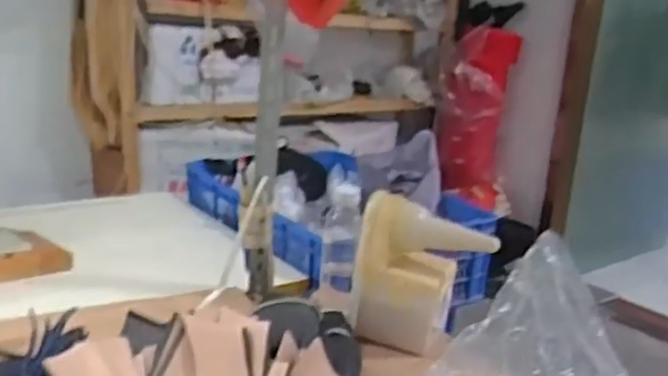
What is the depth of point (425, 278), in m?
0.965
